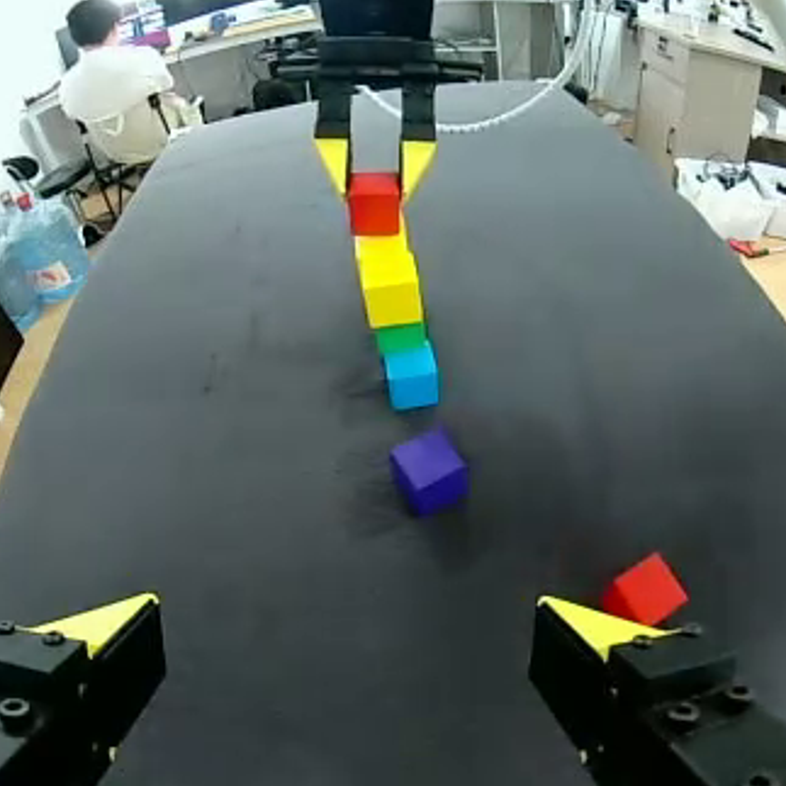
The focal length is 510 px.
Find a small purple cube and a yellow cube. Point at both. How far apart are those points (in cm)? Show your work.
Small purple cube: pixel (427, 466), depth ≈ 26.8 cm
Yellow cube: pixel (388, 273), depth ≈ 27.7 cm
Difference across the image ≈ 10.7 cm
Depth difference = 27.7 − 26.8 = 0.9 cm
Straight-line distance = √(difference across the image² + depth difference²) = √(10.7² + 0.9²) = 10.7 cm
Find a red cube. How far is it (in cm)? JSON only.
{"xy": [373, 188], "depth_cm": 28.1}
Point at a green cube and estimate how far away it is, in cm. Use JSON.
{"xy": [395, 339], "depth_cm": 31.0}
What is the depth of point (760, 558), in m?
0.22
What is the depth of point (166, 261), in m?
0.50
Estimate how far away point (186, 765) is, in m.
0.21
